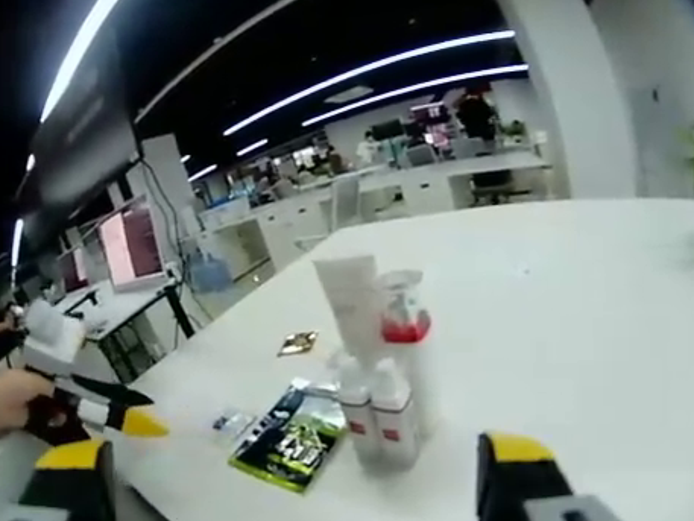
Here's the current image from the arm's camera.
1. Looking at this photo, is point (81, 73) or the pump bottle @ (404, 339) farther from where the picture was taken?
Point (81, 73).
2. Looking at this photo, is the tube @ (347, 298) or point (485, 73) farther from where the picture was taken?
Point (485, 73).
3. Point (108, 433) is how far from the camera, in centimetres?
Around 36.7 centimetres.
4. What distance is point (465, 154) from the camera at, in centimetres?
Around 359.6 centimetres.
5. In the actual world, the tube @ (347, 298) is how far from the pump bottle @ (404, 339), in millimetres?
Around 63 millimetres.
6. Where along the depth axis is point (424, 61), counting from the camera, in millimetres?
Around 4779 millimetres.
